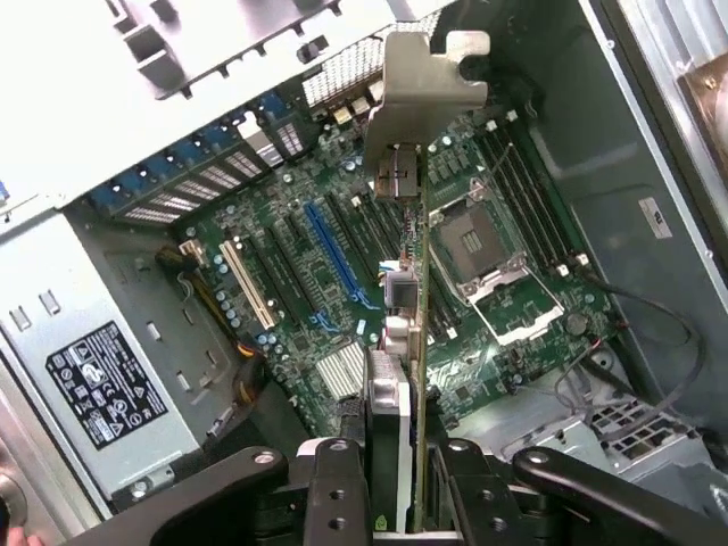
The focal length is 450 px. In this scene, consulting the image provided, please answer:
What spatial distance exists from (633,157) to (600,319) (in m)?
0.181

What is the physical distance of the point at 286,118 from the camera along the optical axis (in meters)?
0.296

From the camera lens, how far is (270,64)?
252mm

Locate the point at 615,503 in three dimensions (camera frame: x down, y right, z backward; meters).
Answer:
(0.042, 0.048, -0.083)

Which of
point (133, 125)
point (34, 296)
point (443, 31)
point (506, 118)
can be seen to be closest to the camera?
point (34, 296)

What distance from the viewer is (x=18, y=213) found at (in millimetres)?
258

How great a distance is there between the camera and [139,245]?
0.334 m

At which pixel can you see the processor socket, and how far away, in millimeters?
(482, 243), 408 millimeters

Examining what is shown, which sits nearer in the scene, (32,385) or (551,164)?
(32,385)

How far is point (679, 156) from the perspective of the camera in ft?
0.858

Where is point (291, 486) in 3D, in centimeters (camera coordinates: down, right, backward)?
(4.5, -1.5, -9.7)

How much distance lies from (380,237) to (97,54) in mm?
314

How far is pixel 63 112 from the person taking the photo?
41.4 centimetres

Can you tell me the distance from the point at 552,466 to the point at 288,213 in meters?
0.342

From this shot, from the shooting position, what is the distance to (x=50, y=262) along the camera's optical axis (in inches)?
10.25

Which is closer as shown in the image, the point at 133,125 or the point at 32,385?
the point at 32,385

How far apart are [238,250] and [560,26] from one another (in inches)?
11.83

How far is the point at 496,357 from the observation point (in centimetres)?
41.6
